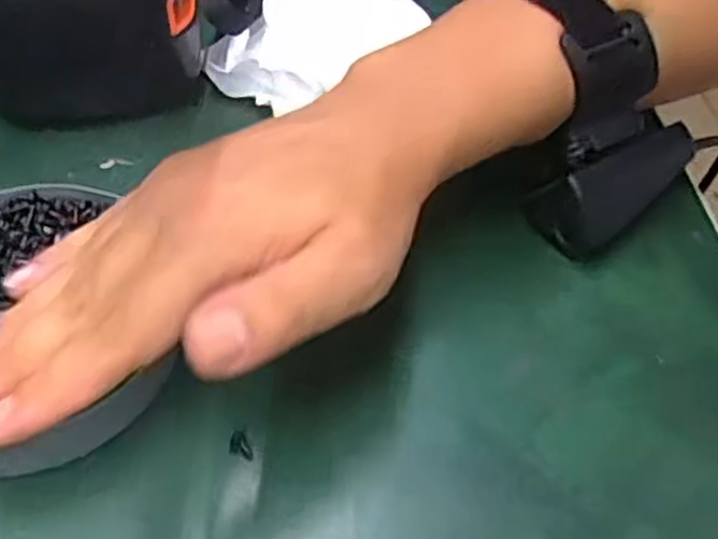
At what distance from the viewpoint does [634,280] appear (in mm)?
352

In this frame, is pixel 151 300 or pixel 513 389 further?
pixel 513 389

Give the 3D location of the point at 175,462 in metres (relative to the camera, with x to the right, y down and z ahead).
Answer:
(-0.060, 0.061, 0.281)

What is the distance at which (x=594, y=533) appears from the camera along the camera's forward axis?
27.8 centimetres

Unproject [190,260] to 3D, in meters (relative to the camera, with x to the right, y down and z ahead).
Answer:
(-0.050, -0.003, 0.250)

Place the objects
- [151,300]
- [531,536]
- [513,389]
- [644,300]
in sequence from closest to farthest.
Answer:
1. [151,300]
2. [531,536]
3. [513,389]
4. [644,300]

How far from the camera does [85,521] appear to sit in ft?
0.879

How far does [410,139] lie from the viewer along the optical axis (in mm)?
296

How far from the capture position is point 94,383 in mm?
249

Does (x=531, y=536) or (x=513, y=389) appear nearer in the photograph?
(x=531, y=536)

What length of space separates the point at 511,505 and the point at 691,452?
6.7 centimetres

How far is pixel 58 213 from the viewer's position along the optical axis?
0.329 meters

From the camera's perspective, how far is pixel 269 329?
0.239 meters

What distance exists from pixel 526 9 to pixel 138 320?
0.600 ft

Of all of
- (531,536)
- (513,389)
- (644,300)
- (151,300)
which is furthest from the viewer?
(644,300)

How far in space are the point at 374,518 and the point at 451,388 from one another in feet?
0.184

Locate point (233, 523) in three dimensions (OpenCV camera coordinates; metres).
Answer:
(-0.039, 0.076, 0.271)

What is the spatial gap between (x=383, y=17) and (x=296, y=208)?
232 mm

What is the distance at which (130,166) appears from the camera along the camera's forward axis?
0.376 m

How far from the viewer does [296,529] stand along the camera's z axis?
0.893 ft

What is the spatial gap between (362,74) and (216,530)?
0.540 feet

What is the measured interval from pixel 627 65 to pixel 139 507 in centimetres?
23.0
